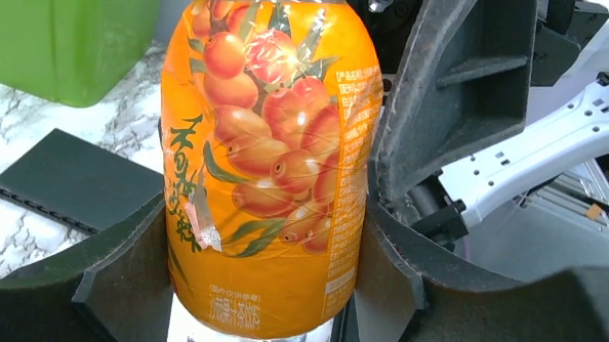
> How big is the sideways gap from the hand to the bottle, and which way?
right: 0.4 cm
